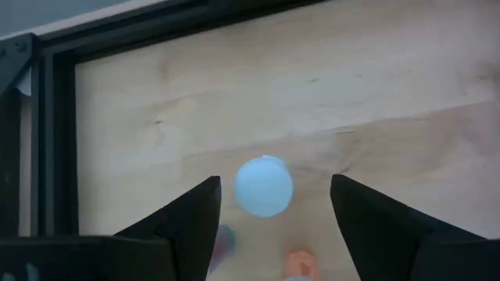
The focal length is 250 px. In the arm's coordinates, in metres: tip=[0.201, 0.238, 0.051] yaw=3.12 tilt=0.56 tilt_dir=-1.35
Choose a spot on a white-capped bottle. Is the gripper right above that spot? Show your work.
White-capped bottle: pixel (265, 186)
Spot straight below the gripper: (275, 187)
Error right in the picture ≈ -0.004 m
Error up in the picture ≈ 0.001 m
Picture right, in the arm's axes = (cos(yaw), sin(yaw)) = (cos(3.12), sin(3.12)) = (-1.000, 0.022)
Picture up, in the arm's axes = (-sin(yaw), cos(yaw)) = (-0.022, -1.000)
Move = error right × picture right + error up × picture up = -0.004 × (-1.000, 0.022) + 0.001 × (-0.022, -1.000) = (0.004, -0.001) m
Goal = tip + move = (0.201, 0.238) + (0.004, -0.001) = (0.205, 0.237) m
Distance to move = √(0.004² + (-0.001)²) = 0.004 m
Lined up (within 0.02 m)? 0.004 < 0.02, so yes
